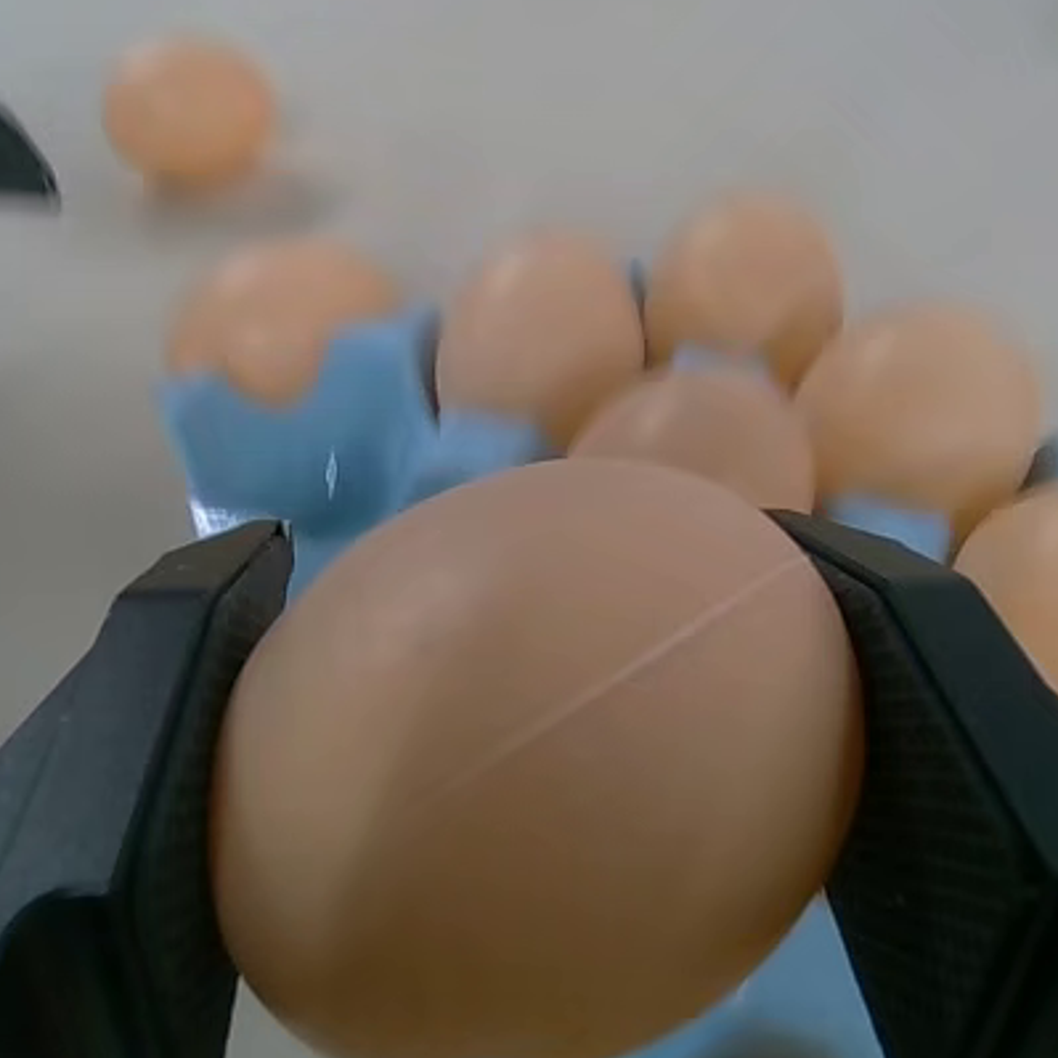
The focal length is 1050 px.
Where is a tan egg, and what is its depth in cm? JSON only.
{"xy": [539, 751], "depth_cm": 6.5}
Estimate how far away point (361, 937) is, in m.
0.06
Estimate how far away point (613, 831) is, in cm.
6.4
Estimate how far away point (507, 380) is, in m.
0.19
